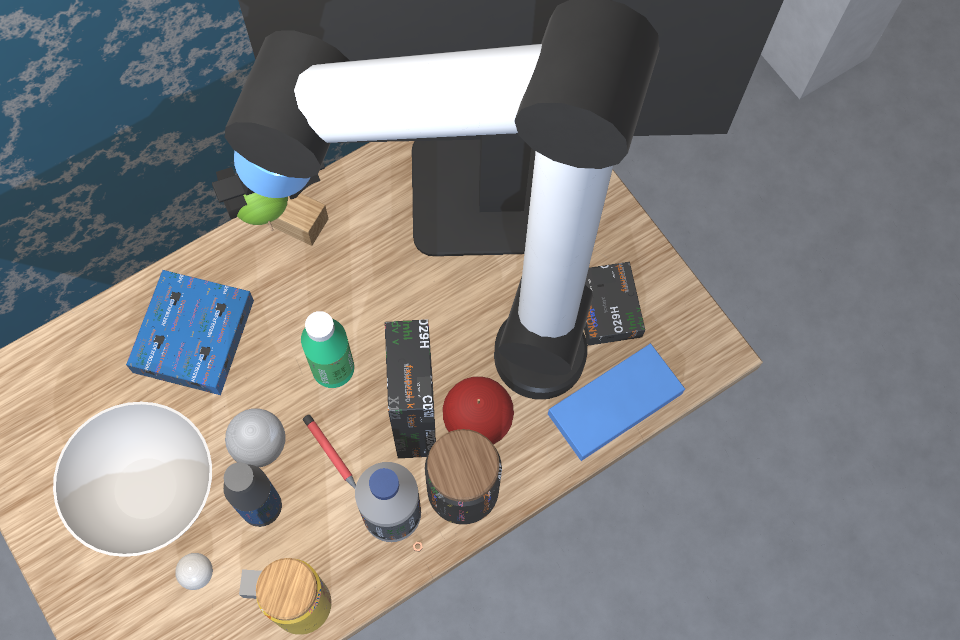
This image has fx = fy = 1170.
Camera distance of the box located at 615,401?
about 1.35 meters
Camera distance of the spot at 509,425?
about 1.32 meters
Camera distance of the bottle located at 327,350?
about 1.27 meters
